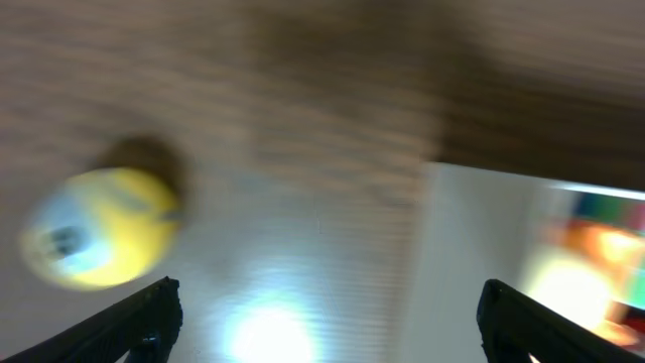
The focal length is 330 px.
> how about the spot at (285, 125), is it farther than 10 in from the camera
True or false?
false
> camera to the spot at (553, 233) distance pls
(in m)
The spot at (553, 233) sits about 0.223 m away.
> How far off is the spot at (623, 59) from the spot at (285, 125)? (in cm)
Somewhere around 23.0 cm.
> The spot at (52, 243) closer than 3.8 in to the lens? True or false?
false
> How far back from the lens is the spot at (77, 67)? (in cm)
It's about 18.5 cm away.
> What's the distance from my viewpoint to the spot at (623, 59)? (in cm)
Around 21.7 cm.
